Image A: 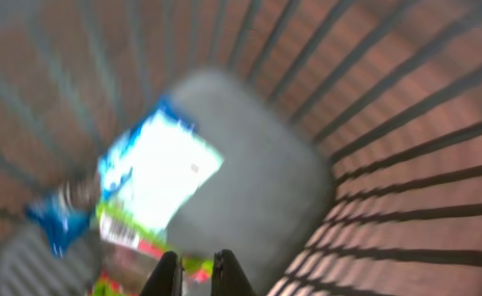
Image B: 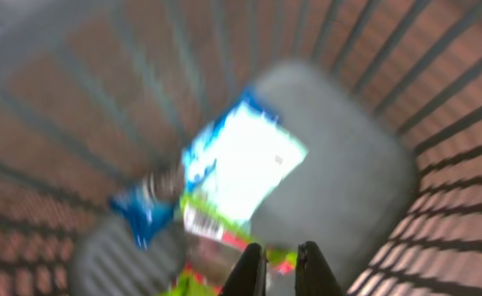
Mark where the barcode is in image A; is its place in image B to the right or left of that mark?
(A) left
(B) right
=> (B) right
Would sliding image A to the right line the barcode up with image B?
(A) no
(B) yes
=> (B) yes
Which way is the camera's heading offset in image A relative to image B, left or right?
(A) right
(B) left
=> (A) right
